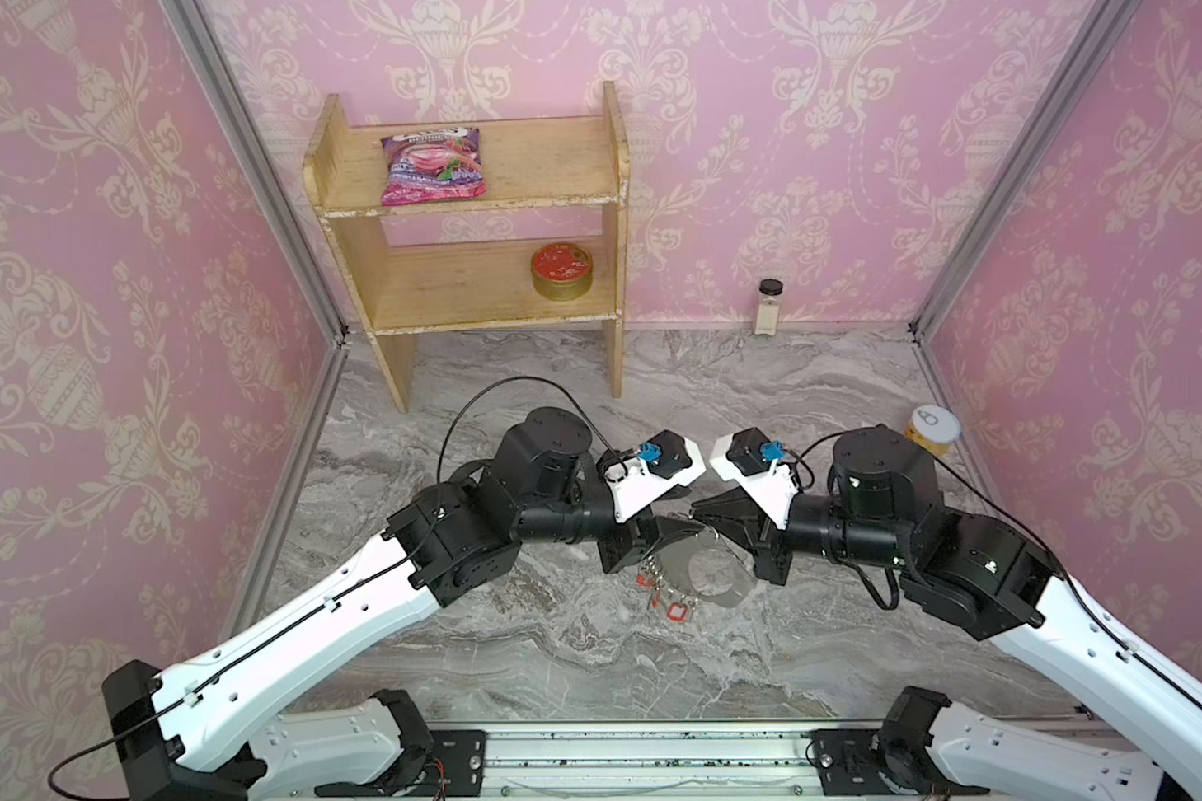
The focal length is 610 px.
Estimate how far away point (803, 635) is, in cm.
84.7
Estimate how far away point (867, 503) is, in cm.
48.3
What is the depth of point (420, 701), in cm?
79.9
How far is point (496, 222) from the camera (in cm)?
108.7
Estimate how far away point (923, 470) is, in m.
0.460
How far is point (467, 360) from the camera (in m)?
1.192
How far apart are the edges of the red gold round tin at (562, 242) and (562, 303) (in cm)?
10.5
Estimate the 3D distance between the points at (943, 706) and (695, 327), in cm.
77.1
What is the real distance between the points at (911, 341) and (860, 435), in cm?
85.9
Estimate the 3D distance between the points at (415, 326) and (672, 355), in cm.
49.2
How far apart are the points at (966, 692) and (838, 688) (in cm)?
16.6
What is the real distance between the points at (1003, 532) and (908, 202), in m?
0.760
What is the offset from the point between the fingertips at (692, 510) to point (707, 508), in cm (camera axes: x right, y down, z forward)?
1.3, -0.6, -1.6
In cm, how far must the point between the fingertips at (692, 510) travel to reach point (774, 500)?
9.3
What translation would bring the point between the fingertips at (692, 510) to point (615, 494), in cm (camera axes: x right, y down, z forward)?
-8.0, -2.8, -6.6
